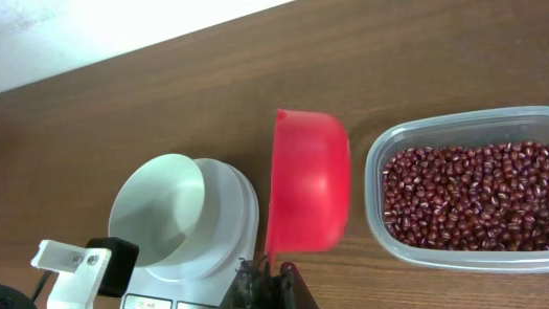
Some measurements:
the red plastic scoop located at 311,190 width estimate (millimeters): 24
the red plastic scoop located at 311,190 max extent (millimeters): 43
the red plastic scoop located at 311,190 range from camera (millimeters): 97
